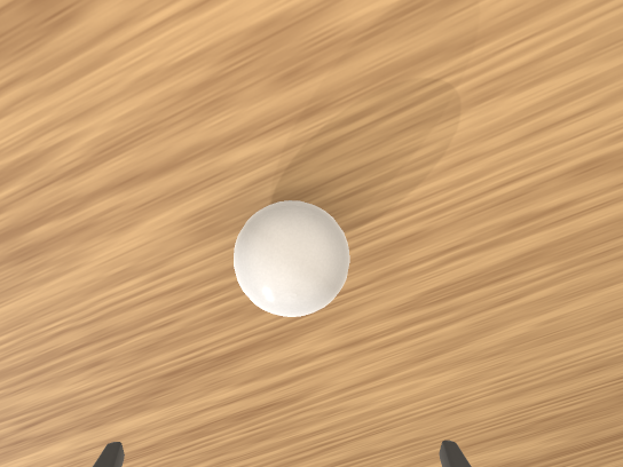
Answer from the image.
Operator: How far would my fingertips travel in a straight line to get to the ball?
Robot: roughly 2.2 in
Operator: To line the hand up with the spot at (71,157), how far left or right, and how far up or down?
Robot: 2.8 in left, 1.6 in up
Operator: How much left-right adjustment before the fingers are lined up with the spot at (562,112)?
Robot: 3.7 in right
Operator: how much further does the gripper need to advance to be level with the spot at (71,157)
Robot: roughly 3.4 in
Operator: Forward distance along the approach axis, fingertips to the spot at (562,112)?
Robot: roughly 3.5 in
